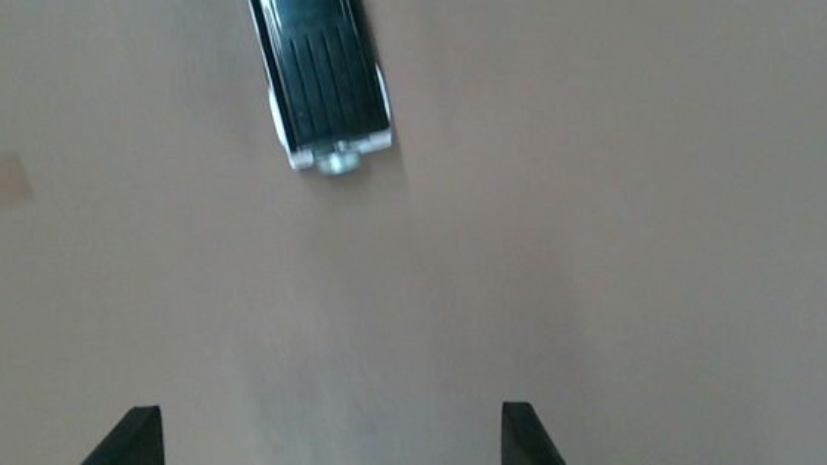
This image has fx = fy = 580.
L/R of the white jeep toy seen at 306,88 w.r.t. gripper - Left
the white jeep toy camera depth - 0.249 meters
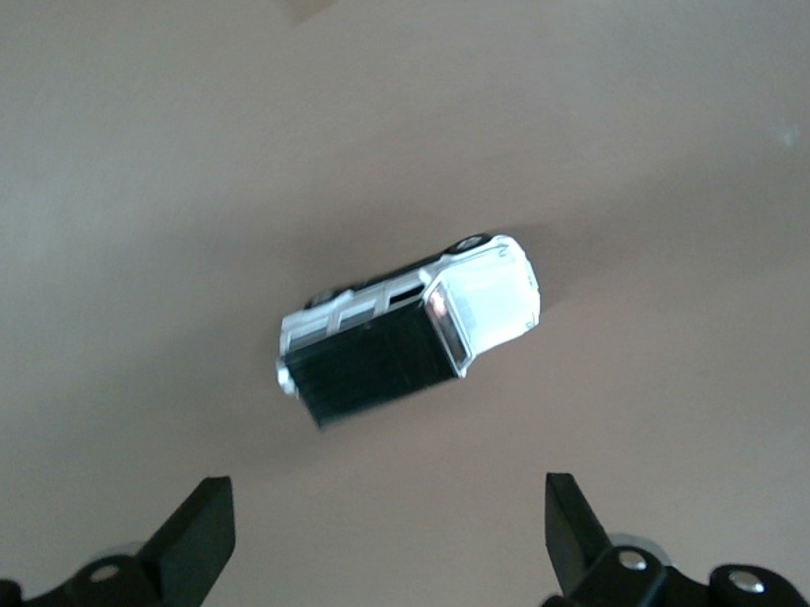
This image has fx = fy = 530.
the white jeep toy camera depth - 0.237 meters
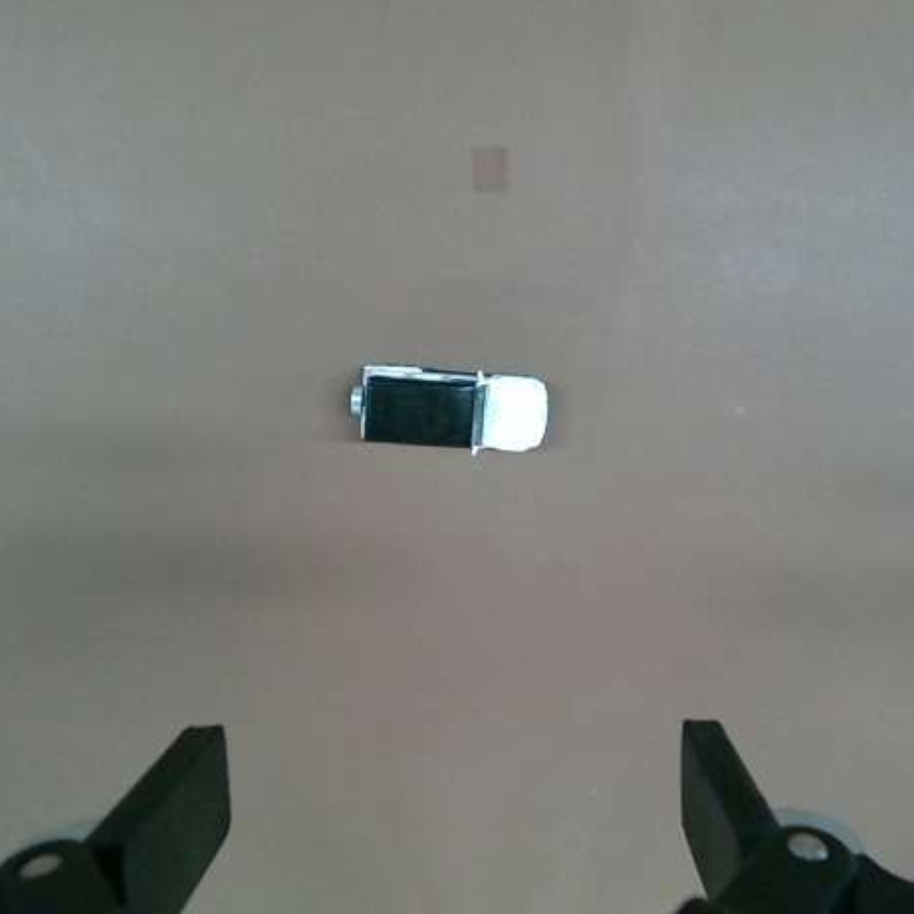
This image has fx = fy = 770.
the white jeep toy seen at 457,409 camera depth - 0.501 meters
